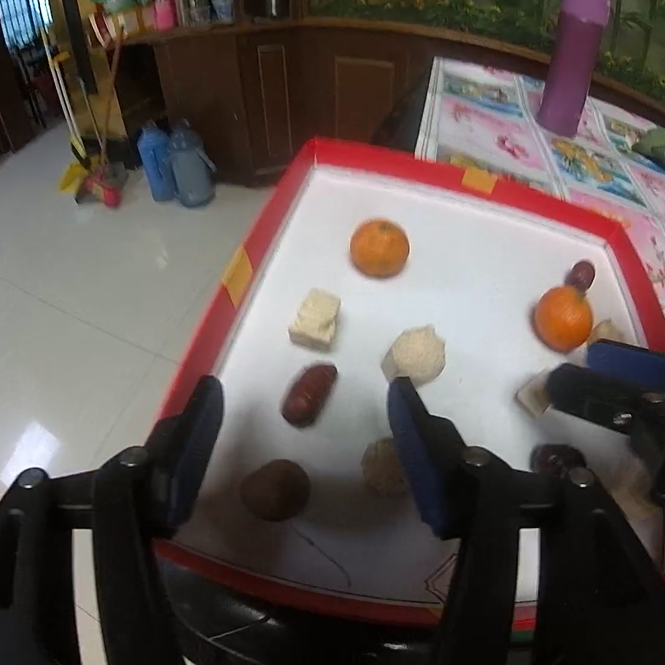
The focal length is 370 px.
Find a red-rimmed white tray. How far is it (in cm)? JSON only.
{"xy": [489, 242], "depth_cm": 23.1}
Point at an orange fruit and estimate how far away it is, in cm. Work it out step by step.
Pixel: (377, 245)
Edge pixels: (350, 243), (408, 253)
Span in pixels = sqrt((408 - 350)**2 + (253 - 243)**2) = 59 px
Actual span ~ 3.2 cm
Distance = focal length * actual span / span in pixels = 370 * 3.2 / 59 = 20.1 cm
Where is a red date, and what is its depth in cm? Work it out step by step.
Pixel: (310, 390)
Edge pixels: (290, 424), (327, 362)
Span in pixels = sqrt((327 - 290)**2 + (424 - 362)**2) = 72 px
Actual span ~ 3.0 cm
Distance = focal length * actual span / span in pixels = 370 * 3.0 / 72 = 15.4 cm
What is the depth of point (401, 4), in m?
1.033
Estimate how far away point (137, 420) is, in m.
0.952
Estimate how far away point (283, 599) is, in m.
0.090
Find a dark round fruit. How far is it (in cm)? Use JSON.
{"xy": [553, 461], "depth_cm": 12.1}
